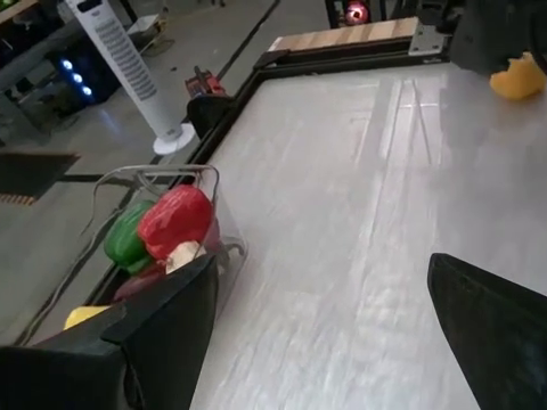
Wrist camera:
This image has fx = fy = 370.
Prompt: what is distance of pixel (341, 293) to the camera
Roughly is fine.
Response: ~36 centimeters

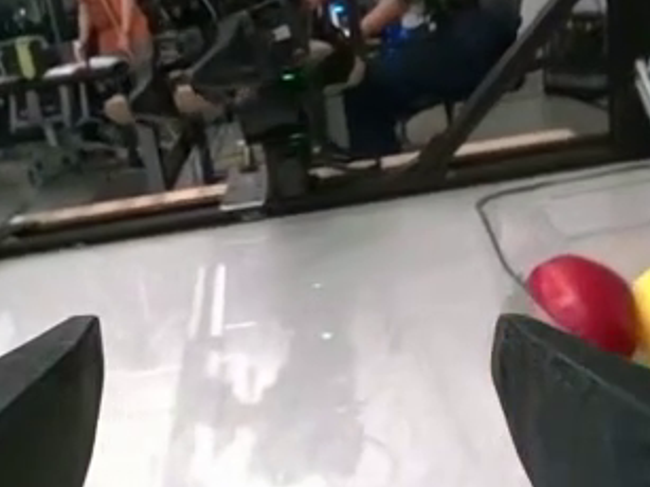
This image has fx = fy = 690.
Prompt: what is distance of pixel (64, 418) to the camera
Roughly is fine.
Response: ~9 centimeters

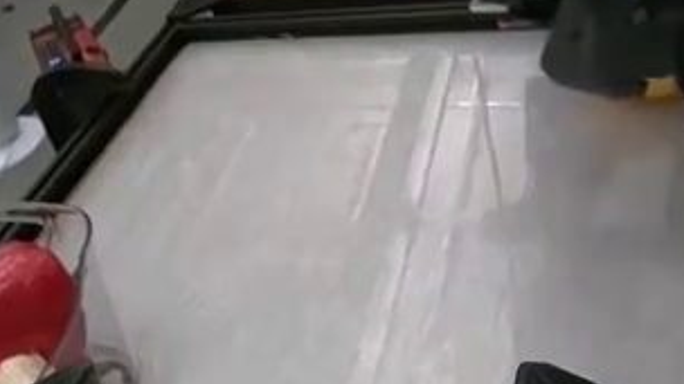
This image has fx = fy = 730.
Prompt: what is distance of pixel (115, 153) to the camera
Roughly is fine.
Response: ~60 centimeters

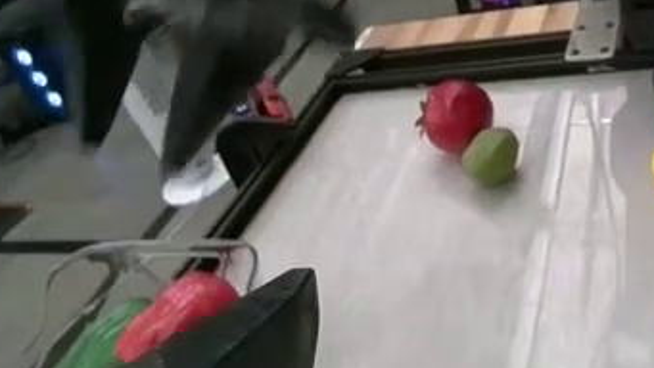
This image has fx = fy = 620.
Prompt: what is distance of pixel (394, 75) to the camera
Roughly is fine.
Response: ~74 centimeters

